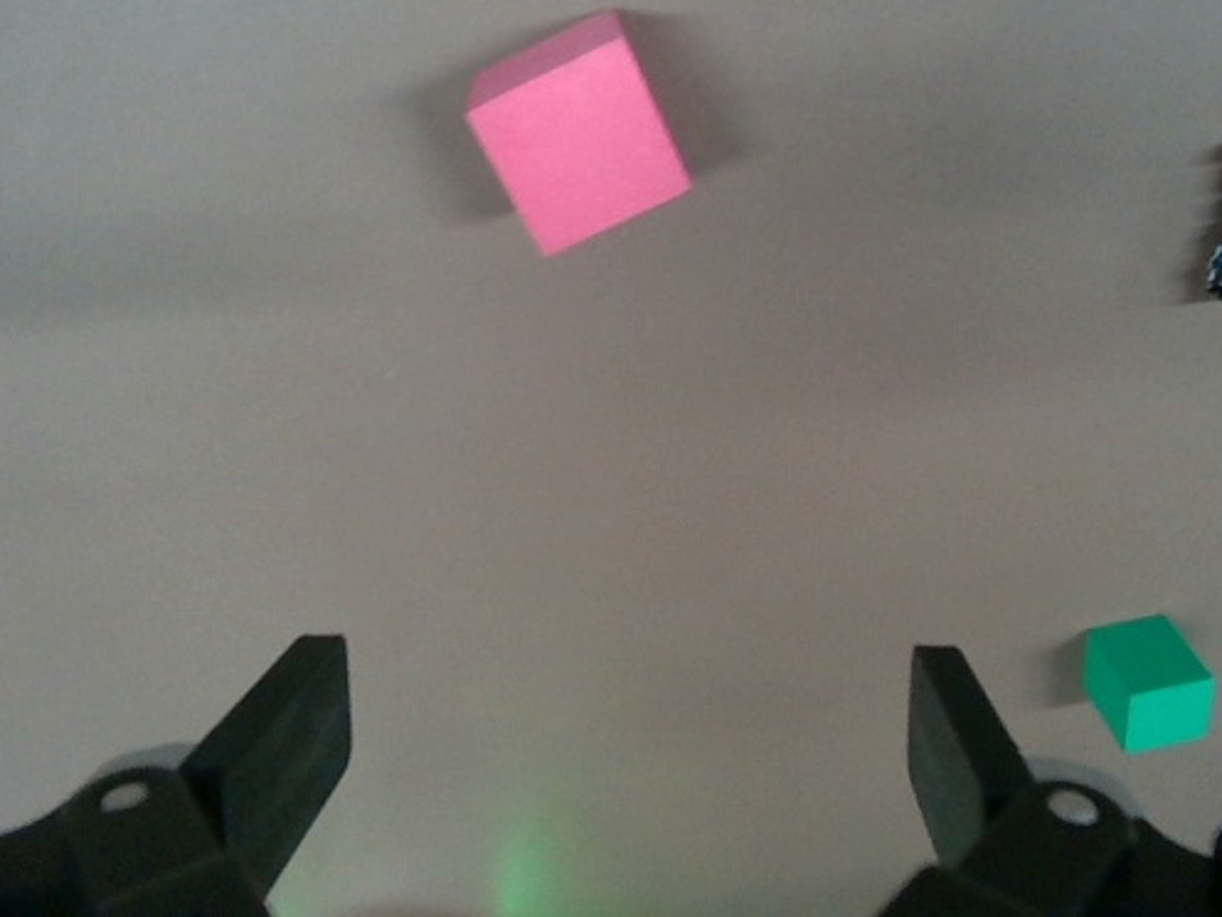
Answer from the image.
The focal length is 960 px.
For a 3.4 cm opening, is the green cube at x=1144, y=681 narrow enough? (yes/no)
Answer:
No
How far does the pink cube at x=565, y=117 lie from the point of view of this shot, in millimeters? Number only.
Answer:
326
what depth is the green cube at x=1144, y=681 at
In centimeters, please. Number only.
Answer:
52.4
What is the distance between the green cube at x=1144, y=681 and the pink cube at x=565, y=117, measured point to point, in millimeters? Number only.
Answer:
442
